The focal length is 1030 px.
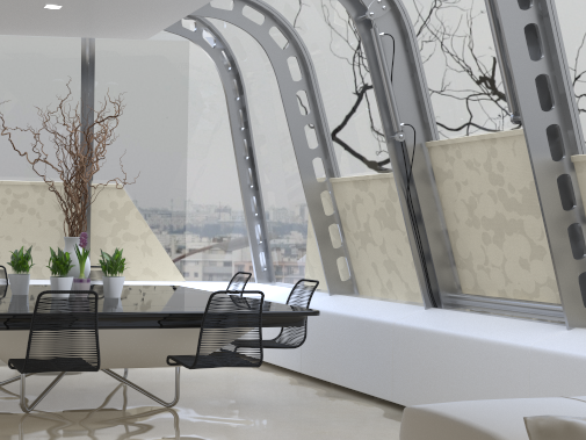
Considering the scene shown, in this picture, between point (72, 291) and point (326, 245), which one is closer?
point (72, 291)

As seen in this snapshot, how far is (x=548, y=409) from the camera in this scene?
245cm

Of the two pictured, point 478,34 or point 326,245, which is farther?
point 326,245

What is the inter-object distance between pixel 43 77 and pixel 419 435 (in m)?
8.22

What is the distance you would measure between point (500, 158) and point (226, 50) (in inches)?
158

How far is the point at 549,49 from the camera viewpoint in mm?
6134

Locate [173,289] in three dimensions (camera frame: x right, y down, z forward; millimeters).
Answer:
(-1006, 586, 8602)

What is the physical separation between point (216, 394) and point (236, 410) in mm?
724

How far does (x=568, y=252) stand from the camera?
6186 millimetres

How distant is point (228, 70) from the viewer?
33.4 ft

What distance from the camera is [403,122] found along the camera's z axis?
7.42 meters

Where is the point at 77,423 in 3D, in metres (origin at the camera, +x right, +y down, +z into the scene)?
(-1.39, 1.31, 6.51)

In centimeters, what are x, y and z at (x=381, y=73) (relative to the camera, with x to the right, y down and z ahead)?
(61, -102, 732)

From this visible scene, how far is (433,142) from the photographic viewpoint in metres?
7.36

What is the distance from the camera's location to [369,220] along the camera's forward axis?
27.9ft

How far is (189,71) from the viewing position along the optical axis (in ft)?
33.3

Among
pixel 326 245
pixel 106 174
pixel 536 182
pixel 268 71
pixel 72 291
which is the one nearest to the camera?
pixel 72 291

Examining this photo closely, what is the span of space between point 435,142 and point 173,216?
13.0ft

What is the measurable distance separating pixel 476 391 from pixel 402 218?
187 centimetres

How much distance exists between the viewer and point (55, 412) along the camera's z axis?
6848mm

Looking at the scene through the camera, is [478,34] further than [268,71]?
No

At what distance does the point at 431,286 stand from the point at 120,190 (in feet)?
12.9

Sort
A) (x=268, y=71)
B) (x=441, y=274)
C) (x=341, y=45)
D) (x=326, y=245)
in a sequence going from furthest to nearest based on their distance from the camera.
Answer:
(x=268, y=71) > (x=326, y=245) > (x=341, y=45) > (x=441, y=274)
